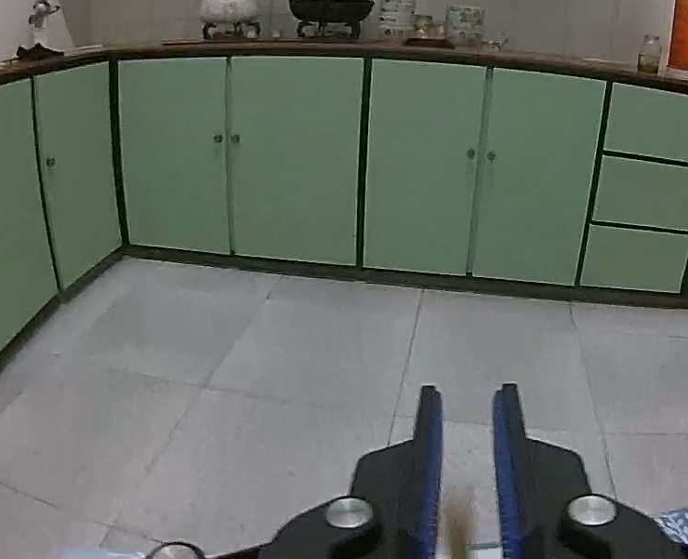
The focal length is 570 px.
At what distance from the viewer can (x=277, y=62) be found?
1696 millimetres

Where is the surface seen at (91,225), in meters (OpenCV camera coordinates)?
(-0.904, -0.176, 1.877)

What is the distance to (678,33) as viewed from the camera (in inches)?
58.40

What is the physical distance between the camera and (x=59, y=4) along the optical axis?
2074 millimetres

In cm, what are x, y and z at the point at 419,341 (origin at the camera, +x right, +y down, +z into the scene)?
(21.3, 17.8, 160.7)

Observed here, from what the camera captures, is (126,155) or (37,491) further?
(126,155)

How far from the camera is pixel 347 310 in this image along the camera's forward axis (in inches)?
69.99

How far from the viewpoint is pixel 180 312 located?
175.2 cm

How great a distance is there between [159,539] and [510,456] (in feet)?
3.535

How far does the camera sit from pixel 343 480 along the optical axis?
3.707 feet

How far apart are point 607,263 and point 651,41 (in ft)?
2.449

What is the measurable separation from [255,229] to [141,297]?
459mm

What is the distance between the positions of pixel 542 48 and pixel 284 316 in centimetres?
136.9

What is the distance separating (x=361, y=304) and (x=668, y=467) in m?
1.048

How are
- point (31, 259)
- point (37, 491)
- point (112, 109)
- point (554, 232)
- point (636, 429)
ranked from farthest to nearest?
point (112, 109) > point (554, 232) > point (31, 259) > point (636, 429) > point (37, 491)

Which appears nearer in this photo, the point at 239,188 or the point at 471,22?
the point at 471,22

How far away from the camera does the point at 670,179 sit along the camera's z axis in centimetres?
154.6

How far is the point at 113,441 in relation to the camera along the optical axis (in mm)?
1216

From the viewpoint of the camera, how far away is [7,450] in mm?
1147

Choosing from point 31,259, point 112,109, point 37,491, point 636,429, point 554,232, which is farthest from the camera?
point 112,109

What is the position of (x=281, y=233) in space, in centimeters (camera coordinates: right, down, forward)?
(-21.7, -15.3, 194.9)

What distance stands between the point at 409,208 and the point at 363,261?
24.9cm
